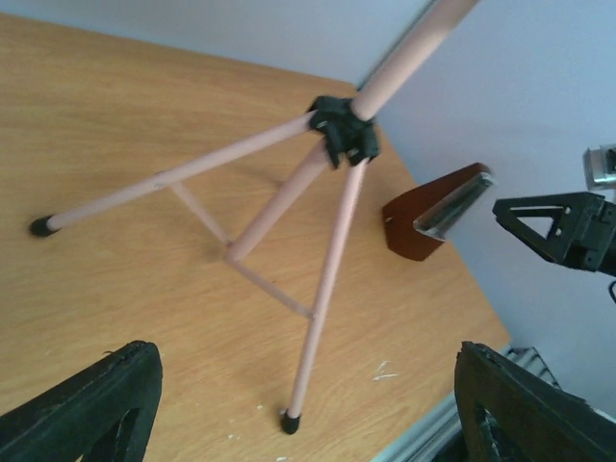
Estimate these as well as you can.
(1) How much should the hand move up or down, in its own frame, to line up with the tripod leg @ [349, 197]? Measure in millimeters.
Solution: down by 38 millimeters
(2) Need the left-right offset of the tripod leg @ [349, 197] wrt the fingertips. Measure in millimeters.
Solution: right by 32 millimeters
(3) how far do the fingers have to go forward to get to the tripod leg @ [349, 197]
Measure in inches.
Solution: 8.4 inches
